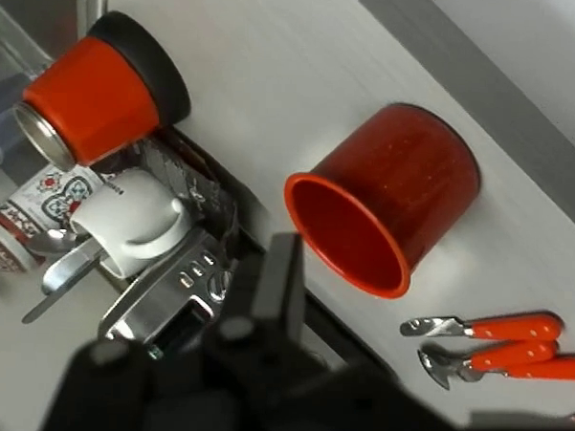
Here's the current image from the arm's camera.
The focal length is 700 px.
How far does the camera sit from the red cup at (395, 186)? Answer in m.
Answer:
0.373 metres
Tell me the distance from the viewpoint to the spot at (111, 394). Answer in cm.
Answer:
10.2 centimetres
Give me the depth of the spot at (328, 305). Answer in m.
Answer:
0.743 metres
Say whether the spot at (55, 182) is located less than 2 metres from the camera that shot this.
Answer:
yes
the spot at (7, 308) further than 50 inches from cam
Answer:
no
